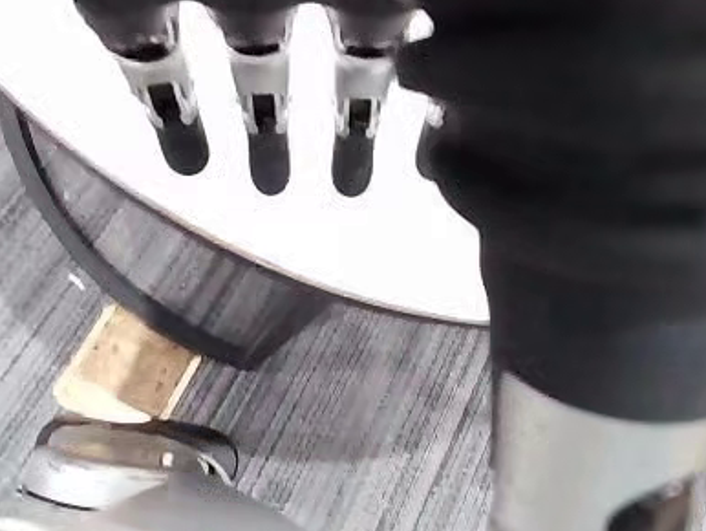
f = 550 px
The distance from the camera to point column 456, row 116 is 6.7 centimeters.
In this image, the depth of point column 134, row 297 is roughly 55.5 centimeters.
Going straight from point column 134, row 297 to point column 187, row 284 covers 5.4 centimeters.
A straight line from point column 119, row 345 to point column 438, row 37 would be 54.0 centimeters long.
